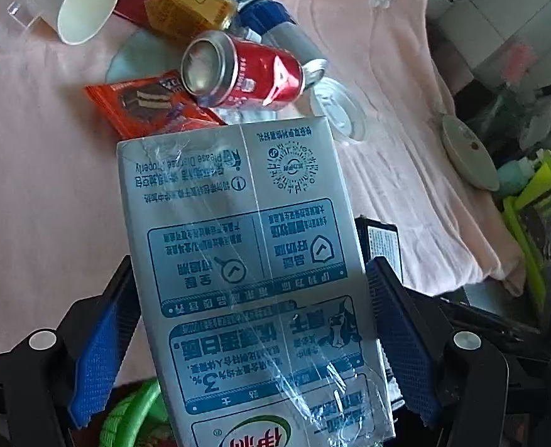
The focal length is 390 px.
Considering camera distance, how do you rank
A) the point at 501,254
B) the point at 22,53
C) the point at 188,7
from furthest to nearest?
1. the point at 501,254
2. the point at 188,7
3. the point at 22,53

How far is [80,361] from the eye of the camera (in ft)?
0.237

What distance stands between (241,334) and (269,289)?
14 mm

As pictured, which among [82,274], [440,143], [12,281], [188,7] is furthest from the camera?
[440,143]

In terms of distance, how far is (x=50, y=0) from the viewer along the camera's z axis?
21.2cm

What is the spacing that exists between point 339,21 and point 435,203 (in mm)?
336

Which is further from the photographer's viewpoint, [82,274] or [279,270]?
[82,274]

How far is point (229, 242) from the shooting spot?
3.89 inches

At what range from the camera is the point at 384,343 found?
104mm

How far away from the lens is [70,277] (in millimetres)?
196

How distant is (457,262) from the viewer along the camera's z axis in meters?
0.473

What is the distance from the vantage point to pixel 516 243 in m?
0.598

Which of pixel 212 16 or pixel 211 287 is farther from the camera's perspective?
pixel 212 16

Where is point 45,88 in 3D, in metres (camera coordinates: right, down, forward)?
(-0.168, -0.093, 0.234)

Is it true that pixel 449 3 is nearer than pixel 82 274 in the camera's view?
No

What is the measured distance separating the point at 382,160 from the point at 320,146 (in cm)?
40.6

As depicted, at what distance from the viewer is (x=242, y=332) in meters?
0.098

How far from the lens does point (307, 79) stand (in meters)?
0.394

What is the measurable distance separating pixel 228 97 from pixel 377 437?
0.856ft

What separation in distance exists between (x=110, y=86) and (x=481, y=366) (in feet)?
0.920

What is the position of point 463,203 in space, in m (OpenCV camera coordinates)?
(0.321, -0.025, 0.606)

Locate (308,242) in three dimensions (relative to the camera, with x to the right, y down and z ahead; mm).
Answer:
(9, 5, 105)

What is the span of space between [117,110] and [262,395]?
0.226 metres
